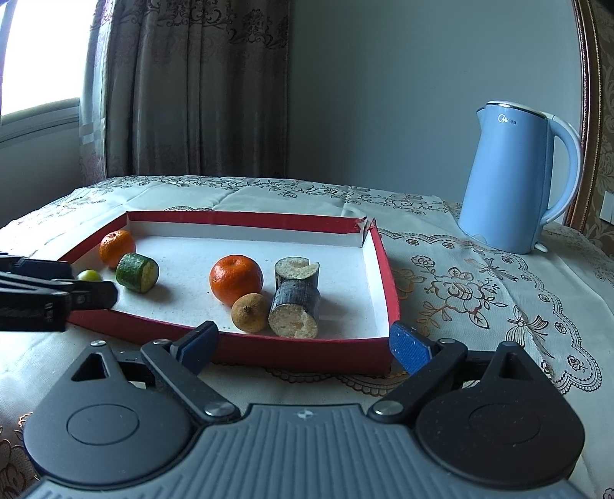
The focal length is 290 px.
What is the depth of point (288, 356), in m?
0.163
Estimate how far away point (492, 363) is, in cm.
6.9
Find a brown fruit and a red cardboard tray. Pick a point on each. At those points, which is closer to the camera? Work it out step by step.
Brown fruit: at (250, 311), depth ≈ 19.1 cm
Red cardboard tray: at (359, 307), depth ≈ 23.3 cm
Compare the depths: 19.1 < 23.3
Answer: brown fruit
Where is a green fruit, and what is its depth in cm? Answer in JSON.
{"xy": [137, 272], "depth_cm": 21.7}
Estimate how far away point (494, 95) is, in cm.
70.7
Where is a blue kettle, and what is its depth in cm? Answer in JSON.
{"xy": [504, 213], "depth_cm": 35.1}
